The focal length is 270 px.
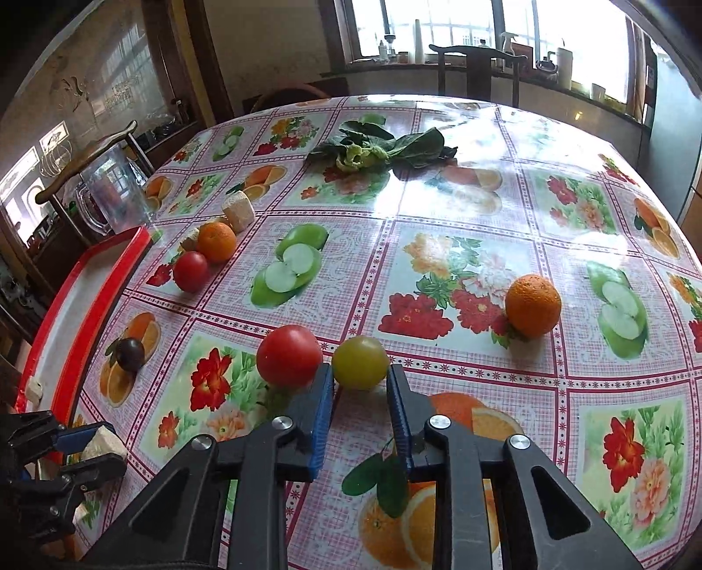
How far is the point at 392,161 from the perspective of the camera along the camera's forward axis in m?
0.263

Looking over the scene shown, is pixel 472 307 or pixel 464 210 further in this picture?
pixel 464 210

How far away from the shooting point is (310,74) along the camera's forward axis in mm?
1168

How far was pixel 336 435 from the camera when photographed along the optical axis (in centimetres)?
11.7

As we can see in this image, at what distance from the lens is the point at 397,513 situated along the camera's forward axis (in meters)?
0.090

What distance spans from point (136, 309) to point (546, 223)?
15.20 inches

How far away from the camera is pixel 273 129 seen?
1.167ft

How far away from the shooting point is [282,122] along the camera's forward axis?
0.357 m

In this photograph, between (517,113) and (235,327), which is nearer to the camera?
(235,327)

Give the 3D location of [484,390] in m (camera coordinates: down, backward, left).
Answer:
(0.044, -0.120, -0.063)

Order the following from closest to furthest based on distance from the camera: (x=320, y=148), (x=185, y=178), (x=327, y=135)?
(x=320, y=148) < (x=327, y=135) < (x=185, y=178)

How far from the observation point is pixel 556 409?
0.340 feet

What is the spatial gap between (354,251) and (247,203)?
12.2 cm

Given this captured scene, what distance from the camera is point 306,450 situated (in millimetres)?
71

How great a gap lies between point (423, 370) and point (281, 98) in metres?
1.851

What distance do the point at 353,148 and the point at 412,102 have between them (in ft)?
0.638

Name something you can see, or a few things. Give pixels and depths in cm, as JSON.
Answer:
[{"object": "orange", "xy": [532, 304], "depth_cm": 12.0}, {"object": "red tomato", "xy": [289, 355], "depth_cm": 11.9}, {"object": "yellow-green tomato", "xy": [360, 361], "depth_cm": 11.7}]

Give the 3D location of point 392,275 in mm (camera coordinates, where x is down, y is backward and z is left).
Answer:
(-17, -175, -23)
